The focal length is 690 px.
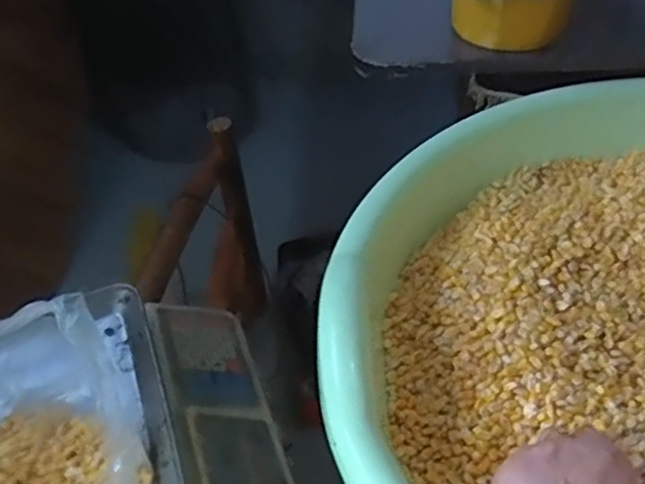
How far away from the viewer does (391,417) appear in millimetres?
510

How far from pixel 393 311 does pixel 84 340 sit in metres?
0.256

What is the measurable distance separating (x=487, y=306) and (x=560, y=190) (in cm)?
18.6

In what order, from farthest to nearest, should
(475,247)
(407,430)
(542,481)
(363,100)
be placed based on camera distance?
(363,100), (475,247), (407,430), (542,481)

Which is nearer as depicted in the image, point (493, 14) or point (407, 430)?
point (407, 430)

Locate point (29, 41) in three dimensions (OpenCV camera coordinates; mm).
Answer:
(-560, -383, 1354)

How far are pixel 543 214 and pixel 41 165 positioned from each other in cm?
105.9

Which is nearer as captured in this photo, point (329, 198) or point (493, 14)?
point (493, 14)

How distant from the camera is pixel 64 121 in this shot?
4.660 feet

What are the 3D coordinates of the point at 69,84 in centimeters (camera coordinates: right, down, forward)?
(-51.2, -31.7, 142.9)

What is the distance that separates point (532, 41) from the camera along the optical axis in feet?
2.176

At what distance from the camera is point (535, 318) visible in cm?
55.1

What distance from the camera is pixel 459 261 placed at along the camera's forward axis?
0.606 metres

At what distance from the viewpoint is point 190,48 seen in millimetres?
1509

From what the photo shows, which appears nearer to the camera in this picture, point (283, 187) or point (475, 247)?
point (475, 247)

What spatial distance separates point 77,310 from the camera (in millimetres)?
460

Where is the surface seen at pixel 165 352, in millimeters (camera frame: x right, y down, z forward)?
(-146, 104, 647)

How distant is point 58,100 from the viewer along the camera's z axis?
1405 millimetres

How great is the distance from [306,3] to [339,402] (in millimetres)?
1477

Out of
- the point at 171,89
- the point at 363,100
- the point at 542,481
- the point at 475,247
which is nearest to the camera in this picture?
the point at 542,481

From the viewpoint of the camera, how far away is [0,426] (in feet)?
1.846

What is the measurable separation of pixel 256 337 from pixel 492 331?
0.782 m

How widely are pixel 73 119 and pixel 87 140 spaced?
55 mm
